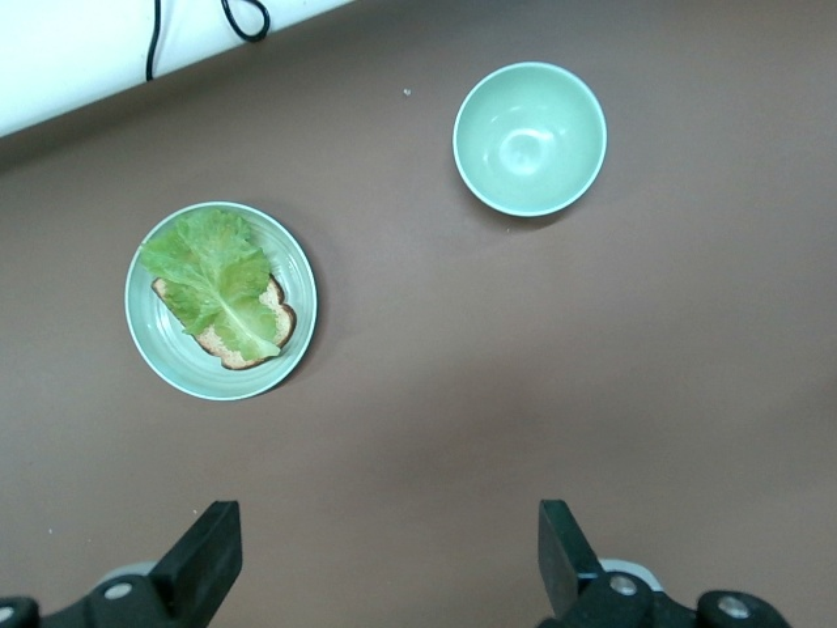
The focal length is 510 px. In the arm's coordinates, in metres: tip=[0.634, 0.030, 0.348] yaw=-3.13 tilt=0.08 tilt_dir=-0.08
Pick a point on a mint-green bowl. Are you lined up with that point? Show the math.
Mint-green bowl: pixel (530, 130)
Spot straight below the gripper: (442, 352)
Error right in the picture ≈ 0.089 m
Error up in the picture ≈ 0.214 m
Picture right, in the arm's axes = (cos(yaw), sin(yaw)) = (cos(-3.13), sin(-3.13)) = (-1.000, -0.012)
Picture up, in the arm's axes = (-sin(yaw), cos(yaw)) = (0.012, -1.000)
Move = error right × picture right + error up × picture up = 0.089 × (-1.000, -0.012) + 0.214 × (0.012, -1.000) = (-0.086, -0.215) m
New position = tip + move = (0.634, 0.030) + (-0.086, -0.215) = (0.548, -0.185) m
Distance to move = √((-0.086)² + (-0.215)²) = 0.232 m
Lined up (within 0.02 m)? 0.232 ≥ 0.02, so no
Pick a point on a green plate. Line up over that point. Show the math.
Green plate: pixel (170, 352)
Spot straight below the gripper: (442, 352)
Error right in the picture ≈ -0.281 m
Error up in the picture ≈ 0.004 m
Picture right, in the arm's axes = (cos(yaw), sin(yaw)) = (cos(-3.13), sin(-3.13)) = (-1.000, -0.012)
Picture up, in the arm's axes = (-sin(yaw), cos(yaw)) = (0.012, -1.000)
Move = error right × picture right + error up × picture up = -0.281 × (-1.000, -0.012) + 0.004 × (0.012, -1.000) = (0.281, -0.001) m
New position = tip + move = (0.634, 0.030) + (0.281, -0.001) = (0.915, 0.029) m
Distance to move = √(0.281² + (-0.001)²) = 0.281 m
Lined up before moving (within 0.02 m)? 0.281 ≥ 0.02, so no
